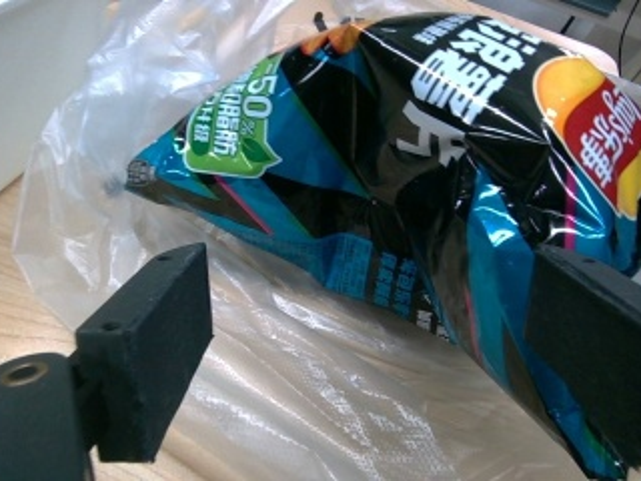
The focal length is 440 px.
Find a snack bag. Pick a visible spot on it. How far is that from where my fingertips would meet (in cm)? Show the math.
Where the fingertips would meet: pixel (364, 265), depth ≈ 11.2 cm
Snack bag: pixel (423, 145), depth ≈ 13.4 cm
Ahead = object depth - fingertip depth = 13.4 - 11.2 = 2.2 cm
Right of the fingertips ≈ 2.0 cm
Down from the fingertips ≈ -3.6 cm
Straight-line distance = √(ahead² + right² + down²) = √(2.2² + 2.0² + (-3.6)²) = 4.7 cm
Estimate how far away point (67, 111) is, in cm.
15.1
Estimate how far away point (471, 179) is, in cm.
12.4
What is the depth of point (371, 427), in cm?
16.5
